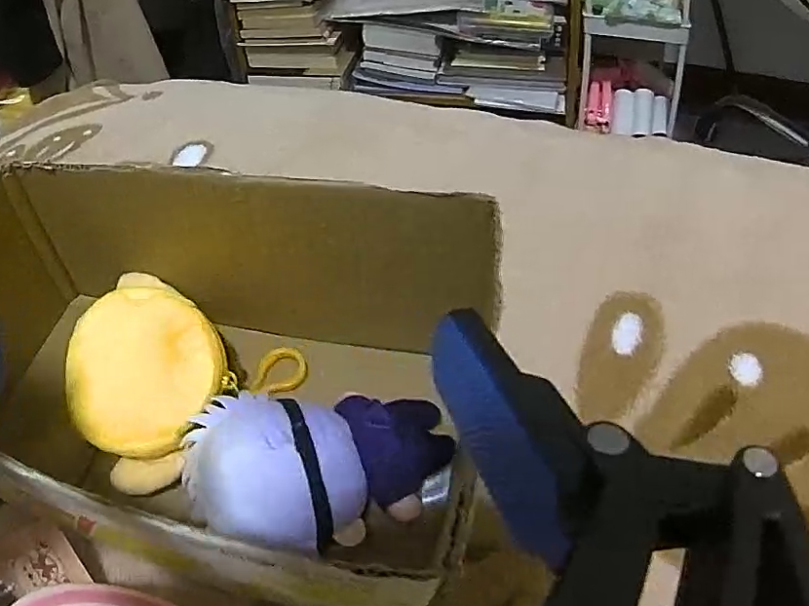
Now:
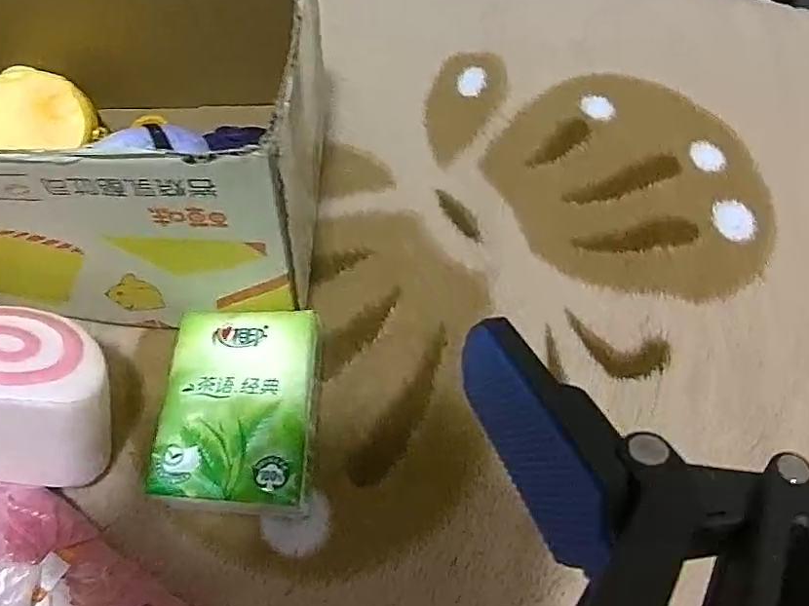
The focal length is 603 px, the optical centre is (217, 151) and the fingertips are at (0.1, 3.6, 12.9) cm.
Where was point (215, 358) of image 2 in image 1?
out of view
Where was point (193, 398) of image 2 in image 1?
out of view
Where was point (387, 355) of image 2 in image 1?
out of view
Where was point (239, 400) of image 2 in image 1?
out of view
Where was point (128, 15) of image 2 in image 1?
[275, 249]
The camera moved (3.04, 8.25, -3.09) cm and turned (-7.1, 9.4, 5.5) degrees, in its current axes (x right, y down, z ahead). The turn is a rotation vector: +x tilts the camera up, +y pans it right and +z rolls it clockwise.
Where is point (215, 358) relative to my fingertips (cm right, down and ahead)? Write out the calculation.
Match in image 1: out of view, so can't triangulate
Depth by eye ~ 20.6 cm
Right of the camera ~ -0.1 cm
Down from the camera ~ 7.4 cm
Offset = (right, down, depth) - fingertips = (-0.1, 7.4, 20.6) - (0.1, 3.6, 12.9) = (-0.2, 3.8, 7.7) cm
Between the fingers? no
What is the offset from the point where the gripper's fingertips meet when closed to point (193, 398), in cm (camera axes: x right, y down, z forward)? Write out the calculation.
Match in image 1: out of view, so can't triangulate
Depth by eye ~ 19.6 cm
Right of the camera ~ -0.8 cm
Down from the camera ~ 8.6 cm
Offset = (right, down, depth) - fingertips = (-0.8, 8.6, 19.6) - (0.1, 3.6, 12.9) = (-0.9, 5.0, 6.7) cm
Between the fingers? no
